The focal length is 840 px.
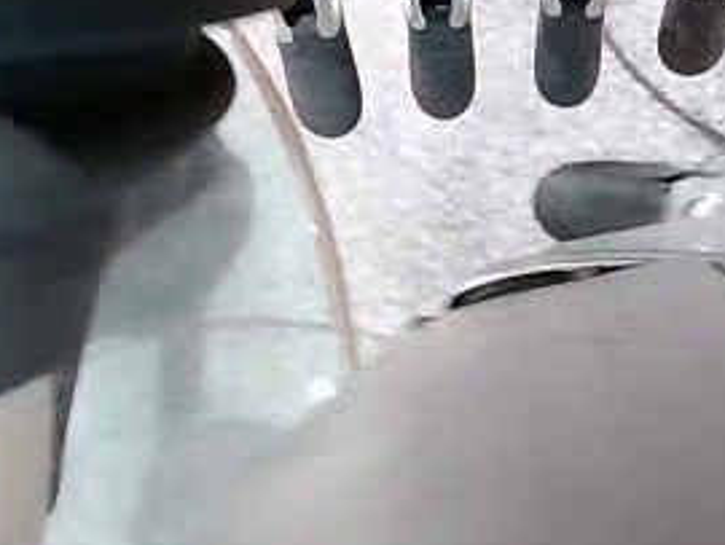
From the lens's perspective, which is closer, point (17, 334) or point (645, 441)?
point (17, 334)

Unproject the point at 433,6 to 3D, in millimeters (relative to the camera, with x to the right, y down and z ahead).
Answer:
(13, -48, 155)

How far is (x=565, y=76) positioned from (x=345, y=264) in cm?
53.6

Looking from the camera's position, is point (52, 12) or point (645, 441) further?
point (645, 441)

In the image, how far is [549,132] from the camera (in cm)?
66.1

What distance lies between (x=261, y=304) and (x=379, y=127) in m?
0.18

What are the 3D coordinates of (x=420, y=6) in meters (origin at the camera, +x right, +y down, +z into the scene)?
(0.011, -0.048, 0.156)

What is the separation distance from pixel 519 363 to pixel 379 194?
1.923ft

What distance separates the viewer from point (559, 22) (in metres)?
0.17

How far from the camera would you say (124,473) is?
2.525ft

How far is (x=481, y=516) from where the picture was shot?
97 millimetres

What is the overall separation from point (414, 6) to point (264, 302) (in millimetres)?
588

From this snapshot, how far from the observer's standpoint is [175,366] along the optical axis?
2.484 feet

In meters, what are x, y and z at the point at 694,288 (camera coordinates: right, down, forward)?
(0.065, 0.003, 0.159)

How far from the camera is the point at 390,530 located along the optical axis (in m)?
0.10

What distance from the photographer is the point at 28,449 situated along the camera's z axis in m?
0.07

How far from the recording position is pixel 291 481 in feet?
0.36

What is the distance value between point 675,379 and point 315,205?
0.61 m

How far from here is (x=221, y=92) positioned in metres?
0.07
